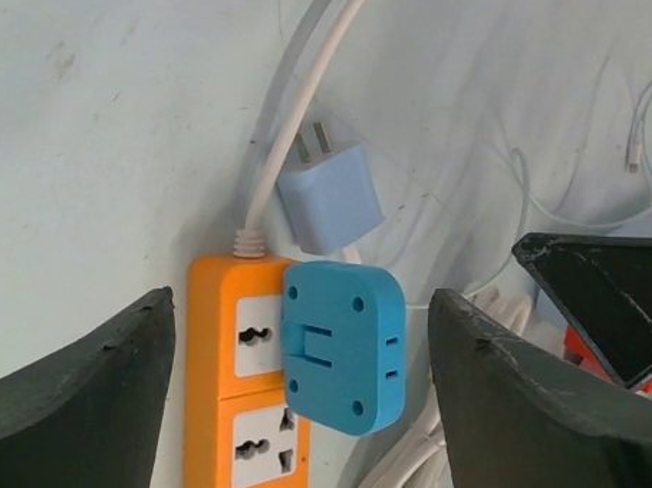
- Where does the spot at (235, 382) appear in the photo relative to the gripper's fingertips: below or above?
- Below.
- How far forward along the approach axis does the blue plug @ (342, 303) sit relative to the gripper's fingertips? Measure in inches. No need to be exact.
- 2 in.
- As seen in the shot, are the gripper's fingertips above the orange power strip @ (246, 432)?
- Yes.
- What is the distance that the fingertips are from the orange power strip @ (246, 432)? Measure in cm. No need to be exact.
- 14 cm.
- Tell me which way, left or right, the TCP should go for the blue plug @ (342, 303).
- Right.
